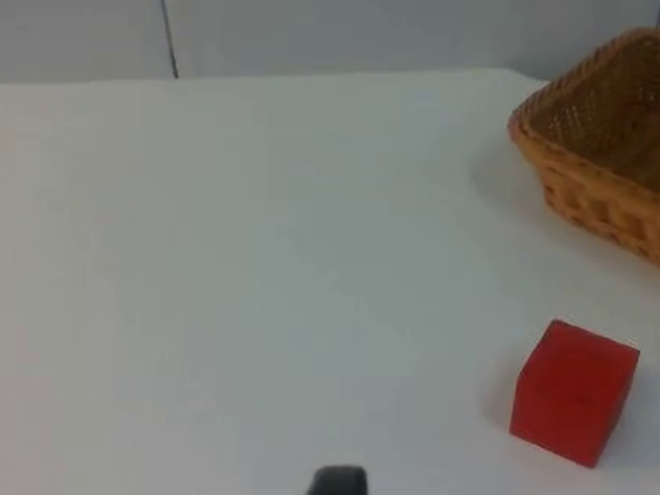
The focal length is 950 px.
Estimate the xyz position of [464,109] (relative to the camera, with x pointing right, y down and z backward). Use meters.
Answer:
(0.107, -0.110, -0.756)

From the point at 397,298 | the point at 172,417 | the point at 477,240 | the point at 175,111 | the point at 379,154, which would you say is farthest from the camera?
the point at 175,111

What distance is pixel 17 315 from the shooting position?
597 mm

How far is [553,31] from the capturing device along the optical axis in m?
0.78

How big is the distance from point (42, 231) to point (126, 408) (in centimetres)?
17.3

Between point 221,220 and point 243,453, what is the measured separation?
199mm

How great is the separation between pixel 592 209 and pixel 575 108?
8.9 centimetres

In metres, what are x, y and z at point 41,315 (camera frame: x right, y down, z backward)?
(-0.175, 0.041, -0.597)

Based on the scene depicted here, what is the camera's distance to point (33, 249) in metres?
0.64

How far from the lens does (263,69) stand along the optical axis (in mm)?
794

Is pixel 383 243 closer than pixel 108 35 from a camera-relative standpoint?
Yes

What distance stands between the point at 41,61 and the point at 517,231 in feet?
1.33

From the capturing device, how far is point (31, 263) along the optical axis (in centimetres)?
63.3

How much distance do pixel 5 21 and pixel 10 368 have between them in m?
0.32

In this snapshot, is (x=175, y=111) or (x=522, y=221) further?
(x=175, y=111)

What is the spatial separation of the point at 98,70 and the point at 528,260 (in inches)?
15.27

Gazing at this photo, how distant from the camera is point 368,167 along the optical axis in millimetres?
703

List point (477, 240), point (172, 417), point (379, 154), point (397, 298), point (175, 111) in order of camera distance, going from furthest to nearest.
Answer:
point (175, 111)
point (379, 154)
point (477, 240)
point (397, 298)
point (172, 417)

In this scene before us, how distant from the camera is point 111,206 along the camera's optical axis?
675 millimetres

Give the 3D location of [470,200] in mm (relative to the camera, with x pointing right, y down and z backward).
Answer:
(100, -34, -670)

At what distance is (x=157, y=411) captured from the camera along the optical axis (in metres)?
0.54

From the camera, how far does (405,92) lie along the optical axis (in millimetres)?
776
